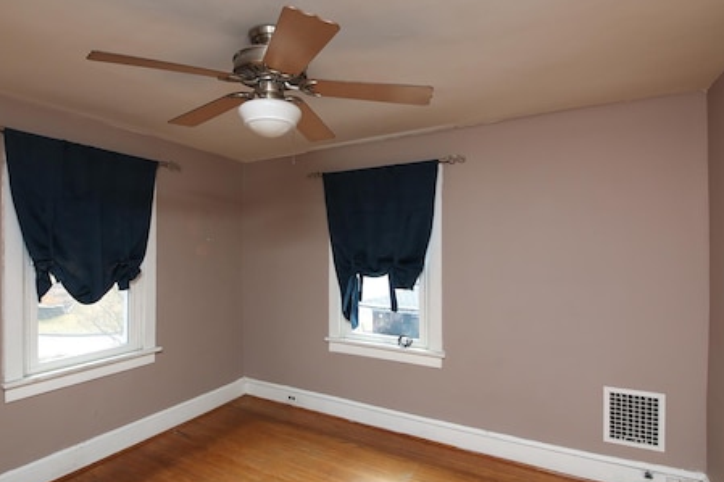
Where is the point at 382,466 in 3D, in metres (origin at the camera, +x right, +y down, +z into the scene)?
(0.12, 1.51, 2.70)

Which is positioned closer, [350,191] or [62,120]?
[62,120]

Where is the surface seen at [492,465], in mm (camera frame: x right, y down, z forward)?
(853, 1507, 2800)

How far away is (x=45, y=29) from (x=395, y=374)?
2986 millimetres

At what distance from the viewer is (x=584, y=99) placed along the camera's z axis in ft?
8.47

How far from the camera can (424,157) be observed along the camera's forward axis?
318 cm

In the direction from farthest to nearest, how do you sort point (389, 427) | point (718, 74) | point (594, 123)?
point (389, 427) → point (594, 123) → point (718, 74)

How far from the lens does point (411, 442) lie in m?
3.08

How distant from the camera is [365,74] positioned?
81.6 inches

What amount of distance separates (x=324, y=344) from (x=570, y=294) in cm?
192

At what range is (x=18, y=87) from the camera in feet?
6.82

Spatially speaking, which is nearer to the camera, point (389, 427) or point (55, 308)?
point (55, 308)

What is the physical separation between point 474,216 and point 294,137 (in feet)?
5.03

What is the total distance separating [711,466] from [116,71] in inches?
147

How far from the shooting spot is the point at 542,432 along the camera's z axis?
9.14ft

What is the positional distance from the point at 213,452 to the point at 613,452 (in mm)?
2583

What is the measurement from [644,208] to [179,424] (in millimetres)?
3603

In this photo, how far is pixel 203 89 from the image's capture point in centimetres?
217

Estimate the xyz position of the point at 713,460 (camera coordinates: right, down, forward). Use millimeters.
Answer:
(1842, 1170, 2340)

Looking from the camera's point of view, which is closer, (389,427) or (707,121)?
(707,121)

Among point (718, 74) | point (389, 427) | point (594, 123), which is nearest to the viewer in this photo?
point (718, 74)

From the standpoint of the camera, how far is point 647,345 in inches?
101

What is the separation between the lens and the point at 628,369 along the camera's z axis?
2.61m
